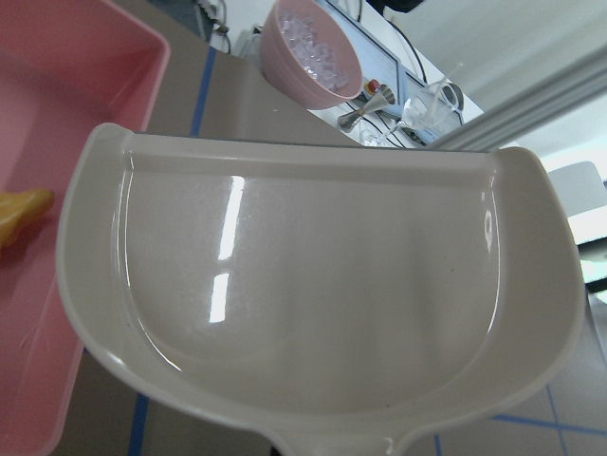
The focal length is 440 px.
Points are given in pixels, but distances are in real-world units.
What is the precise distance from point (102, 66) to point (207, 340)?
0.32 meters

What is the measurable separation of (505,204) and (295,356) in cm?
14.7

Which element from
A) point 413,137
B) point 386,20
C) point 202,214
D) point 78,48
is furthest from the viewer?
point 386,20

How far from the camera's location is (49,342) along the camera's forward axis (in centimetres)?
30.4

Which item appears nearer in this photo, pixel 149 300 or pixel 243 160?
pixel 149 300

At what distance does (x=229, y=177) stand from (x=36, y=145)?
219mm

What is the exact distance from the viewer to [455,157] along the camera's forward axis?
0.25 metres

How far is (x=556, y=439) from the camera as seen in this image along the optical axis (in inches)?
34.16

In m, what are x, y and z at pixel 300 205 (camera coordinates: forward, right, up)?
(0.245, -0.002, 0.014)

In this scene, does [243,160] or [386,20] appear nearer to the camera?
[243,160]

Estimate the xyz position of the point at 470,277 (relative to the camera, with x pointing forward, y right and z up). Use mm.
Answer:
(241, 91, -26)

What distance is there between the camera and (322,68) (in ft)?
2.43

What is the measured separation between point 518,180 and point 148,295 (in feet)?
0.69

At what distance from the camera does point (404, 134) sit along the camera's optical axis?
37.08 inches

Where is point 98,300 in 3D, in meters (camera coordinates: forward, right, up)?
(0.190, -0.089, -0.030)

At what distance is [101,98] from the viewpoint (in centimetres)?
41.8

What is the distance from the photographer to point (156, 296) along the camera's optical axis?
21.5cm

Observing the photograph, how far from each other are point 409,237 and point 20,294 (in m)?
0.28

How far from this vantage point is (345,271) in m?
0.24

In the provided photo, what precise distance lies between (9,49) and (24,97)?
0.144 feet

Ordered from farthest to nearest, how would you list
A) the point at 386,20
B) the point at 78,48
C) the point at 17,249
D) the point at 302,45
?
the point at 386,20, the point at 302,45, the point at 78,48, the point at 17,249

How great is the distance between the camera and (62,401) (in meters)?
0.23

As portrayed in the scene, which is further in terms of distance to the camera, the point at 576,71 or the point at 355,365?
the point at 576,71
